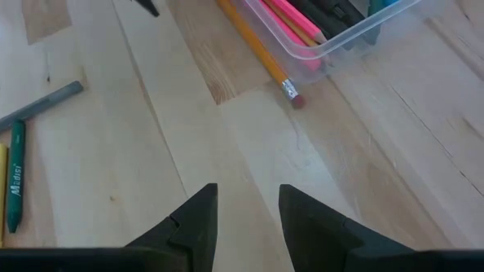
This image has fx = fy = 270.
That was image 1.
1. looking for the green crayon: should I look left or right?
left
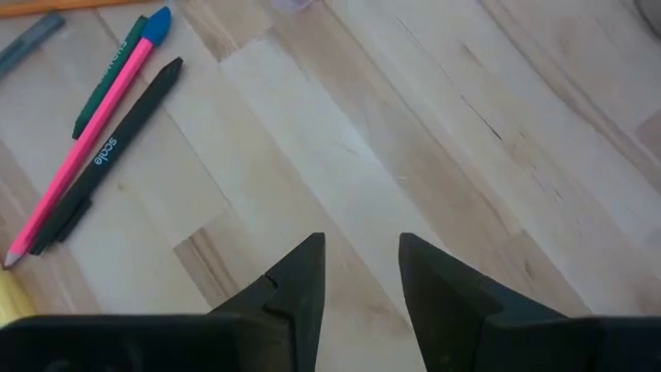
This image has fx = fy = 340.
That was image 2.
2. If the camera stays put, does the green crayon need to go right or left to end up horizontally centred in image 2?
right
